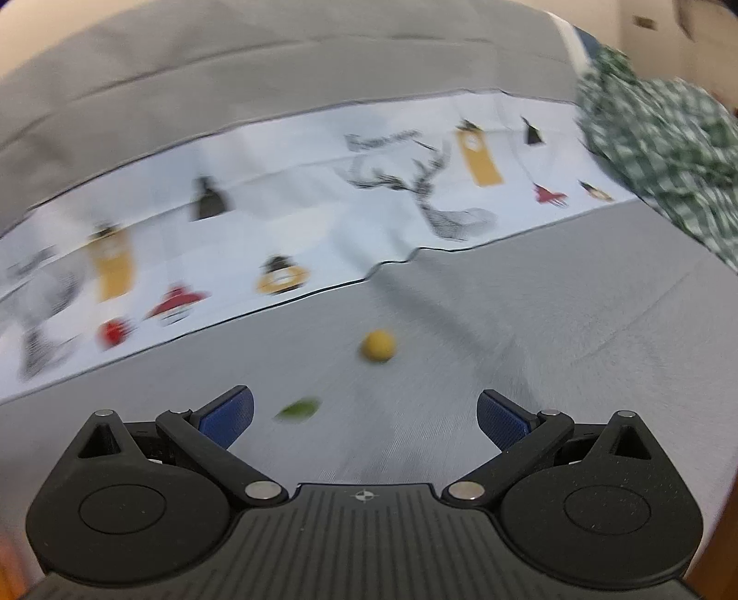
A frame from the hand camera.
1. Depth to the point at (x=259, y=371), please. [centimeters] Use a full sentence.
From the lens, the point at (x=259, y=371) is about 28.9 cm away.
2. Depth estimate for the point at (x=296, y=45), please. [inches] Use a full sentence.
The camera sees the point at (x=296, y=45) at a depth of 16.4 in.
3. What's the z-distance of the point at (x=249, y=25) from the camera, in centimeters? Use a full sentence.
The estimated depth of the point at (x=249, y=25) from the camera is 37.5 cm.
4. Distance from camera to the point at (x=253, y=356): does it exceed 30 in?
no
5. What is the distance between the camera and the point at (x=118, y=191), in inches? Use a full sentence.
The point at (x=118, y=191) appears at a camera distance of 14.8 in.
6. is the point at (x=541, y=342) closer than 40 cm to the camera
yes
